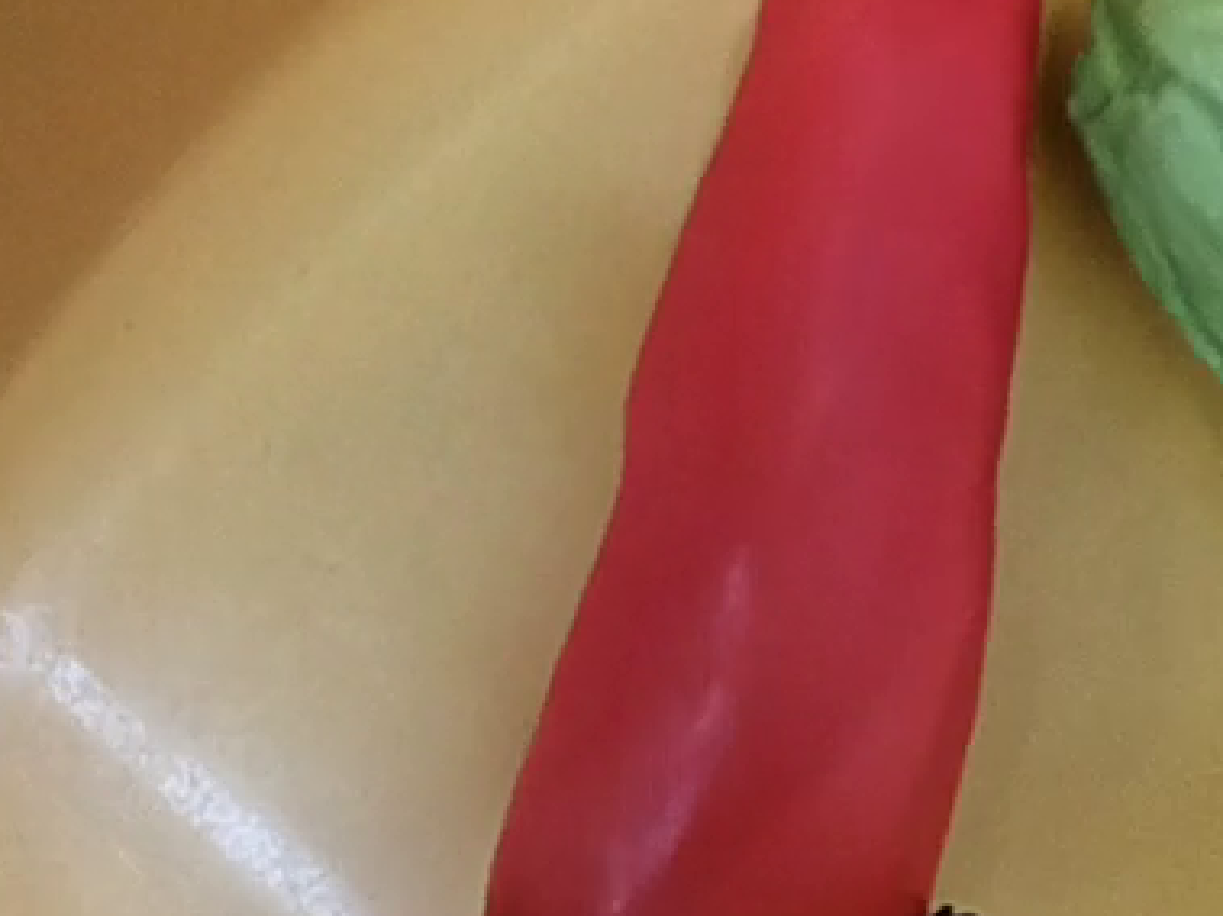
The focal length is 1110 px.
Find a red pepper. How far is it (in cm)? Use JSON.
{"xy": [737, 782], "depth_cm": 7.6}
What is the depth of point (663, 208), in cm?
11.0
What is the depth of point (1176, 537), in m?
0.113
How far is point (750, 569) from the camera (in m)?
0.078
